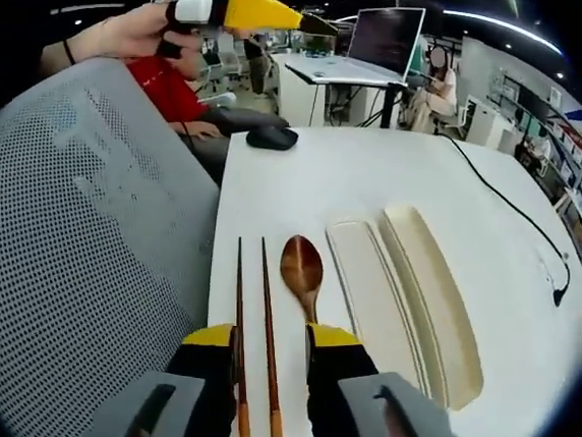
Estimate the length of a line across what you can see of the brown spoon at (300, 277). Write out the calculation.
True size ~ 3.6 cm
Endpoints: (282, 276), (320, 280)
Apparent size = sqrt((320 - 282)**2 + (280 - 276)**2) = 38 px
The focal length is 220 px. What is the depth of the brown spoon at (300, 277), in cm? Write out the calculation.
Distance from the camera = focal length * true size / apparent size = 220 * 3.6 / 38 = 20.8 cm
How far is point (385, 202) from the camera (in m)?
0.266
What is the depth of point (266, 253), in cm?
22.9
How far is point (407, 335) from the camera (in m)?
0.150
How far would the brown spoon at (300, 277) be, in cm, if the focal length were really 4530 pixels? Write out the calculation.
Distance from the camera = focal length * true size / apparent size = 4530 * 3.6 / 38 = 429.2 cm
